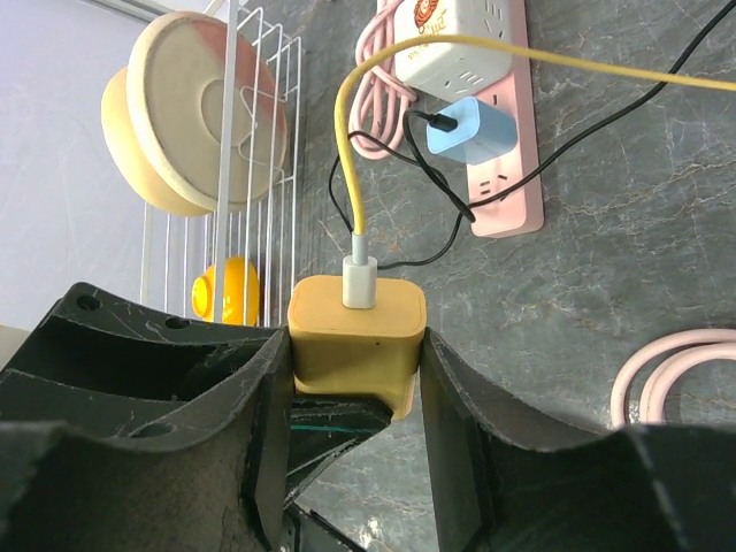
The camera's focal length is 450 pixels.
1. where's the pink power strip relative to the fingertips? xyz in centimeters, axes x right, y down, z forward
(10.0, -6.1, 14.7)
2. Express the yellow plug's location in a fingertip-centered frame whose axes match the camera (x right, y down, z forward). Units: centimeters.
(-0.2, 0.2, -1.4)
